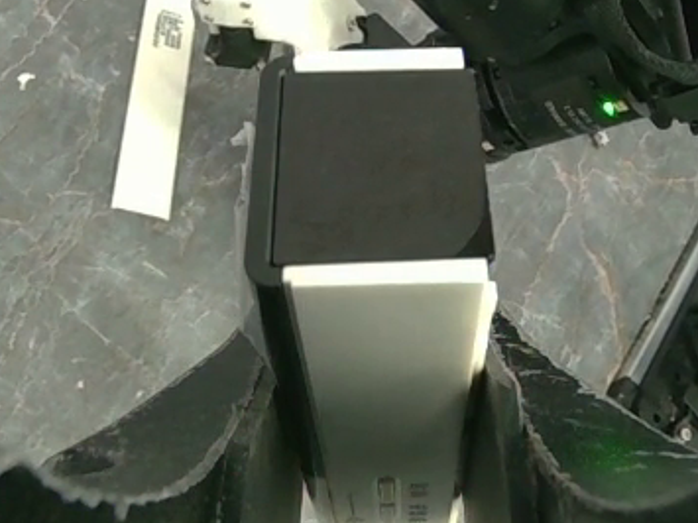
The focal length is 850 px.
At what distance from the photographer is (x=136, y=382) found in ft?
1.296

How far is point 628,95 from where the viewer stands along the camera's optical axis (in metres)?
0.297

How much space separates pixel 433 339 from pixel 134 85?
1.295 feet

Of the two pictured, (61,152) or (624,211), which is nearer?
(61,152)

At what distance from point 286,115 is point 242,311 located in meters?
0.351

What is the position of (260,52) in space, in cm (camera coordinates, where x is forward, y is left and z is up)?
(32.0, 3.4, 8.0)

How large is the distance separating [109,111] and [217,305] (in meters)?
0.116

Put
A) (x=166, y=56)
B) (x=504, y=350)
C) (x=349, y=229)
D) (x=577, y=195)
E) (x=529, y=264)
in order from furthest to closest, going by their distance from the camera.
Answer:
(x=577, y=195), (x=529, y=264), (x=166, y=56), (x=504, y=350), (x=349, y=229)

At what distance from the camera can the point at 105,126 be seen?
43.4 cm

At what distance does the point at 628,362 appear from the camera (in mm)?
548

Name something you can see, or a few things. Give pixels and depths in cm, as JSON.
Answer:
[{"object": "white cover strip", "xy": [156, 95], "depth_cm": 45.1}]

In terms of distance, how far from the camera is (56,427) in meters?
0.372

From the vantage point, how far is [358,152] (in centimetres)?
8.1

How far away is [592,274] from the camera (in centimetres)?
56.5

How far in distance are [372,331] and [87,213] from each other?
1.163ft

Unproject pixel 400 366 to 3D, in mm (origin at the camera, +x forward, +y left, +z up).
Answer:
(91, -5, -11)

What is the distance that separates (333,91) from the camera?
0.084 metres

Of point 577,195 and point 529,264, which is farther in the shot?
point 577,195
